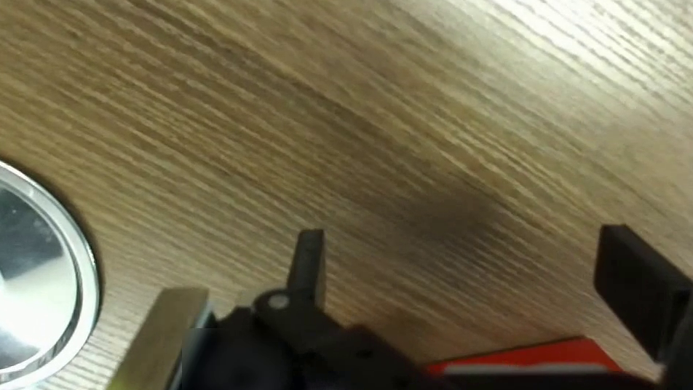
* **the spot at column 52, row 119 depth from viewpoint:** 18.7 centimetres
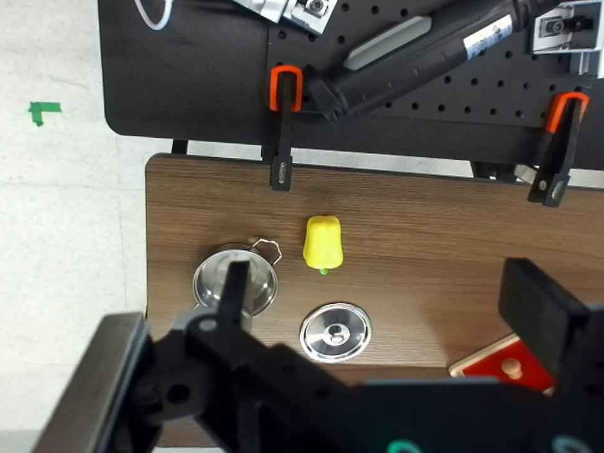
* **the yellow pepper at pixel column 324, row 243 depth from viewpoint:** 55.3 centimetres
